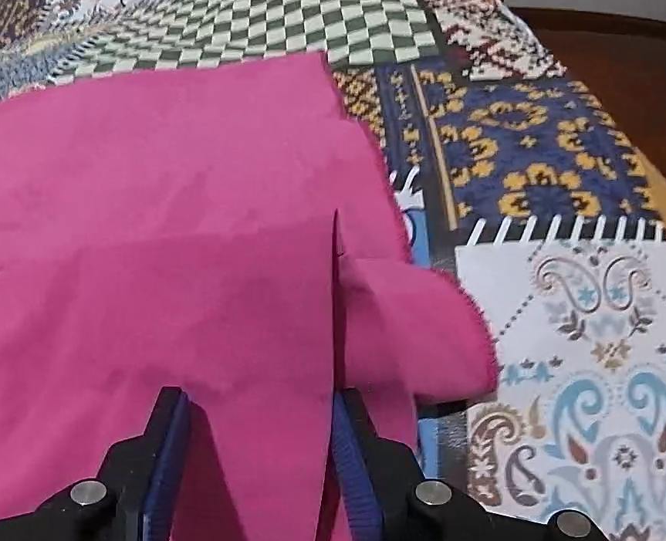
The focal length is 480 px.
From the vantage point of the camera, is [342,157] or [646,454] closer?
[646,454]

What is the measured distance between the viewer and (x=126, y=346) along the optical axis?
0.120 meters

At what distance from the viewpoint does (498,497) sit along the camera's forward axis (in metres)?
0.123

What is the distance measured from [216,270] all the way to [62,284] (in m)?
0.056

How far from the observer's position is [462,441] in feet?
0.446

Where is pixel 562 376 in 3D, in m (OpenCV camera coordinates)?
(0.075, 0.033, 0.140)

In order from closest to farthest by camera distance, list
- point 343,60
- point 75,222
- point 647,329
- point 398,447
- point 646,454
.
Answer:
1. point 398,447
2. point 646,454
3. point 647,329
4. point 75,222
5. point 343,60

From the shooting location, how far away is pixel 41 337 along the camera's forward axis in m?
0.126

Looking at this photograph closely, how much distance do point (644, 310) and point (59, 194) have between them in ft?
0.801

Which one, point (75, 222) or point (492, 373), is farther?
point (75, 222)

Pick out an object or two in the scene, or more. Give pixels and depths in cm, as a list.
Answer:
- bed [610,363]: 13.8 cm

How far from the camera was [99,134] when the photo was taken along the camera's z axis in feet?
0.735

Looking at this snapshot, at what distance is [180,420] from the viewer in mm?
100

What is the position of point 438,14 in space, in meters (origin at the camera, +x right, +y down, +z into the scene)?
(0.081, -0.180, 0.299)

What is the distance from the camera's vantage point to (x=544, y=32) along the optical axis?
1376 millimetres

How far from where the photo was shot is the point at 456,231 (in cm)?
17.6

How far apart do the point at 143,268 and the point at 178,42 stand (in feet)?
0.932

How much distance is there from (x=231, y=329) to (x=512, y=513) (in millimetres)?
96
